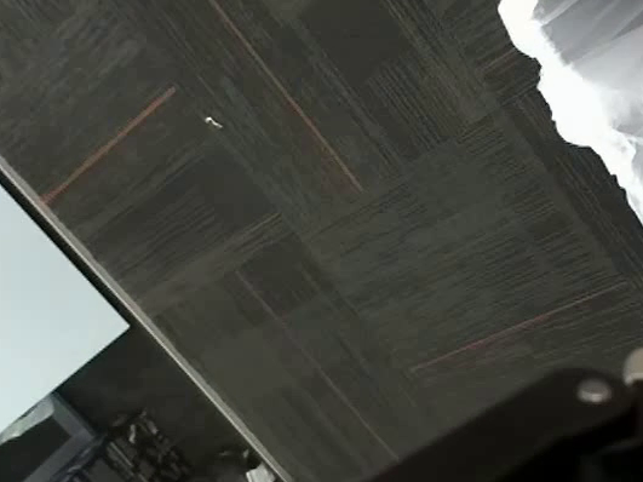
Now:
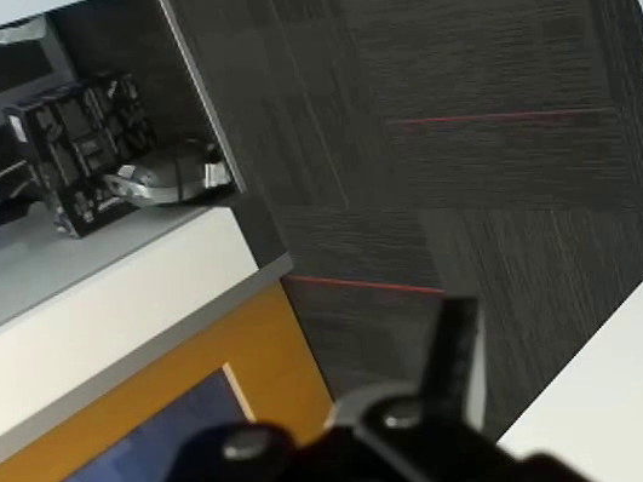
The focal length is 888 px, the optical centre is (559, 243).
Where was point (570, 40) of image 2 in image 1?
[560, 235]
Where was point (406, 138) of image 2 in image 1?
[433, 378]
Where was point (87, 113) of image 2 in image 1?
[116, 467]
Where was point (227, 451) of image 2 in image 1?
on the gripper
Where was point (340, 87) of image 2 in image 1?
[353, 353]
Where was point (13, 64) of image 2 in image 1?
[31, 445]
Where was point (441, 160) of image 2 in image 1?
[475, 386]
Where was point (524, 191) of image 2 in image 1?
hidden
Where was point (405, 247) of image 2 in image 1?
hidden
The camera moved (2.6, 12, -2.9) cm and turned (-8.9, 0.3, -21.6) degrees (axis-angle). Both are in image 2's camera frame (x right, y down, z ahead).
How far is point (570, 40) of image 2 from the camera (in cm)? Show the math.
In image 1: (560, 235)
Lens distortion: small
Without the rotation = (560, 235) rotated by (8.9, -0.3, 21.6) degrees = (584, 99)
Parallax in y = 99 − 40 = 59 px
Pixels from centre = 99 − 243 = -144 px
Depth = (focal length × move down − pixels from centre × move ahead) / parallax = (888 × 12 − (-144) × (-2.9)) / 59 = (10656 − 417.6) / 59 = 10238.4 / 59 = 173.5 cm
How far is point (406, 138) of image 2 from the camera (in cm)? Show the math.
In image 1: (433, 378)
Lens distortion: small
Without the rotation = (433, 378) rotated by (8.9, -0.3, 21.6) degrees = (414, 186)
Parallax in y = 186 − 138 = 48 px
Pixels from centre = 186 − 243 = -57 px
Depth = (focal length × move down − pixels from centre × move ahead) / parallax = (888 × 12 − (-57) × (-2.9)) / 48 = (10656 − 165.3) / 48 = 10490.7 / 48 = 218.6 cm
